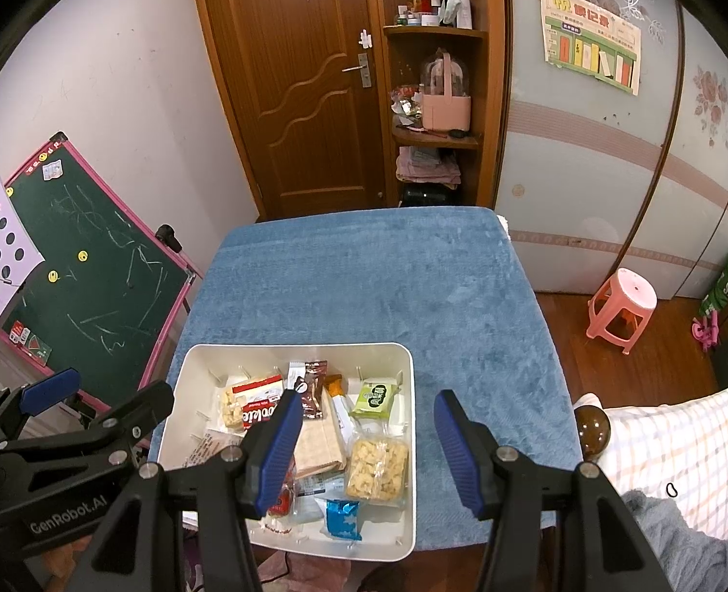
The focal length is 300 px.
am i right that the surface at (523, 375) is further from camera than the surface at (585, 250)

nope

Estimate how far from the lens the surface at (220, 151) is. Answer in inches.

52.9

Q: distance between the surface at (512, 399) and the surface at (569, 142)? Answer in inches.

36.3

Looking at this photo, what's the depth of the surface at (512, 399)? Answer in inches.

14.2

